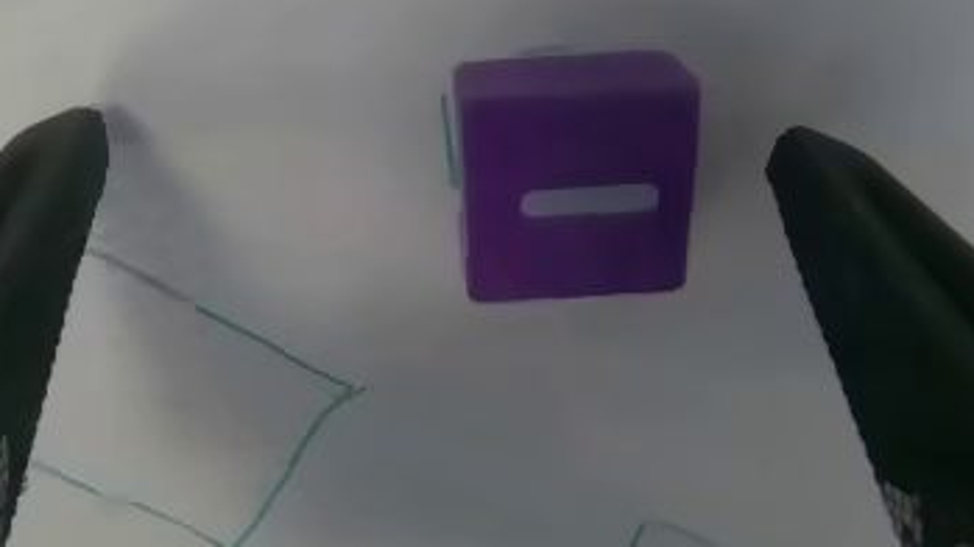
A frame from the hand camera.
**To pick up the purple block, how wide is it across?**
Approx. 0.029 m

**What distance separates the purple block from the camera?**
Approx. 0.112 m

